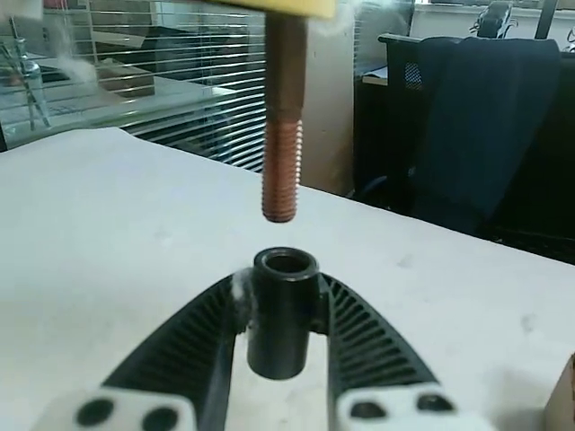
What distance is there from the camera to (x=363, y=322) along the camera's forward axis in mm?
103

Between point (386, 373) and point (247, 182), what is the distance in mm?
488

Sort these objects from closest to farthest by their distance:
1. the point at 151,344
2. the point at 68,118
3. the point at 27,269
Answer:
the point at 151,344, the point at 27,269, the point at 68,118

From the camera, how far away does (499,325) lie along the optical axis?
1.080 ft

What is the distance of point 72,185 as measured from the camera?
1.690 ft

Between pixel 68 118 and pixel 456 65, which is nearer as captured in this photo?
pixel 456 65

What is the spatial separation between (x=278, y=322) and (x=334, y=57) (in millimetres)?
1635

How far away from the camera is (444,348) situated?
302mm

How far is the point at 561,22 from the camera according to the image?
177.1cm

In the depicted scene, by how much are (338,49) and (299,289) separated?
5.434 ft

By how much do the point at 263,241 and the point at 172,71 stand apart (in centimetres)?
82.2

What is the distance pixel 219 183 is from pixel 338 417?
0.49 metres

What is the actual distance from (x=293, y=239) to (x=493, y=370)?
0.22 m

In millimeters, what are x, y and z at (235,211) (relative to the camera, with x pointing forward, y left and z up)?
(479, 70, 6)

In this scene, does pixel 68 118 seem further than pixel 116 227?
Yes

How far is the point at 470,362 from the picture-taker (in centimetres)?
29.1

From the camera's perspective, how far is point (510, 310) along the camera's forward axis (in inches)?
13.67

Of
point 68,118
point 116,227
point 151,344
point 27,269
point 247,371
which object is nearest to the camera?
point 151,344

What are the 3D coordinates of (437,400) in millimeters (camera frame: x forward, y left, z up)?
(79, -28, -36)

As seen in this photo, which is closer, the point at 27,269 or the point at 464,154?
the point at 27,269

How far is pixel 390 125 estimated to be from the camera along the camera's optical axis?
659mm

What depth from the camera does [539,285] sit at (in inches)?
15.14

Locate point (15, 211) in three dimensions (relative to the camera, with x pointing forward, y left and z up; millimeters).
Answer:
(445, 306, 5)
